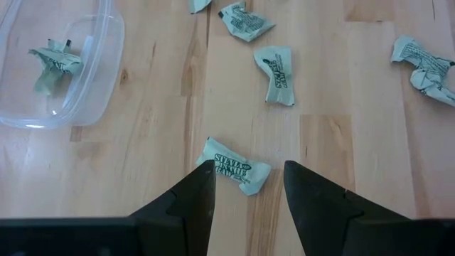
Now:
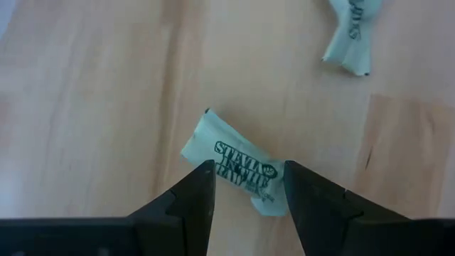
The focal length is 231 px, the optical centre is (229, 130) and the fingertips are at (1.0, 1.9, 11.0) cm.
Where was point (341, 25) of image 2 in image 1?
[270, 83]
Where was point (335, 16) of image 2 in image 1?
[269, 78]
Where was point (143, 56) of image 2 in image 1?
[173, 114]
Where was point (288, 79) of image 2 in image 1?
[251, 114]
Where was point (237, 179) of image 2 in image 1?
[228, 173]
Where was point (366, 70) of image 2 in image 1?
[292, 102]
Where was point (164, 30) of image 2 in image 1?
[183, 99]
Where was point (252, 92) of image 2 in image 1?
[233, 124]
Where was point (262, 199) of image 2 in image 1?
[243, 182]
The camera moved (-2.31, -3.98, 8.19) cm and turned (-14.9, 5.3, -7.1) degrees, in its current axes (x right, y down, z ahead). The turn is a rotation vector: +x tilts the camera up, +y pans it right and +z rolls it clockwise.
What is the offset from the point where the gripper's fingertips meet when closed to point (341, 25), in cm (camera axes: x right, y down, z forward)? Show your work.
Same point in image 1: (270, 83)
Lens distortion: small
Without the rotation = (270, 83) rotated by (14.9, -5.3, 7.1) degrees = (261, 21)
Parallax in x = 261 - 341 = -80 px
Pixels from centre = 261 - 229 = 32 px
Depth = (focal length * move right - pixels from centre * move ahead) / parallax = (231 * (-2.31) - 32 * 8.19) / (-80) = (-533.61 - 262.08) / (-80) = -795.69 / (-80) = 9.9 cm
Right of the camera = (x - centre x) * depth / focal length = (341 - 229) * 9.9 / 231 = 4.8 cm
Down from the camera = (y - centre y) * depth / focal length = (25 - 130) * 9.9 / 231 = -4.5 cm
Offset = (right, down, depth) - fingertips = (4.8, -4.5, 9.9) - (1.0, 1.9, 11.0) = (3.8, -6.4, -1.1) cm
Between the fingers? no
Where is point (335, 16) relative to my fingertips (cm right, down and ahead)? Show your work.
Same point in image 1: (269, 78)
Lens distortion: small
Without the rotation = (269, 78) rotated by (14.9, -5.3, 7.1) degrees = (261, 15)
Parallax in x = 261 - 335 = -74 px
Pixels from centre = 261 - 229 = 32 px
Depth = (focal length * move right - pixels from centre * move ahead) / parallax = (231 * (-2.31) - 32 * 8.19) / (-74) = (-533.61 - 262.08) / (-74) = -795.69 / (-74) = 10.8 cm
Right of the camera = (x - centre x) * depth / focal length = (335 - 229) * 10.8 / 231 = 5.0 cm
Down from the camera = (y - centre y) * depth / focal length = (16 - 130) * 10.8 / 231 = -5.3 cm
Offset = (right, down, depth) - fingertips = (5.0, -5.3, 10.8) - (1.0, 1.9, 11.0) = (4.0, -7.2, -0.2) cm
Between the fingers? no
